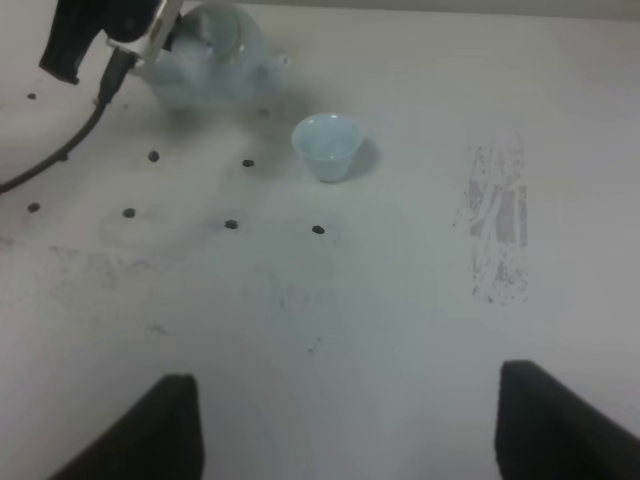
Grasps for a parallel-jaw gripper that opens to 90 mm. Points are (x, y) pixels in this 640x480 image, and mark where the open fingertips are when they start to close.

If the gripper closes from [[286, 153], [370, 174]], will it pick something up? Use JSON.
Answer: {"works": true}

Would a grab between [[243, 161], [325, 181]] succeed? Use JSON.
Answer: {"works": false, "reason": "finger_hits_object"}

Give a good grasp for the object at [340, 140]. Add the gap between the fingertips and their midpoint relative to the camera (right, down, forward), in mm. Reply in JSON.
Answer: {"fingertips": [[283, 163], [376, 156]], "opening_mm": 80, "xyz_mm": [6, -69, 522]}

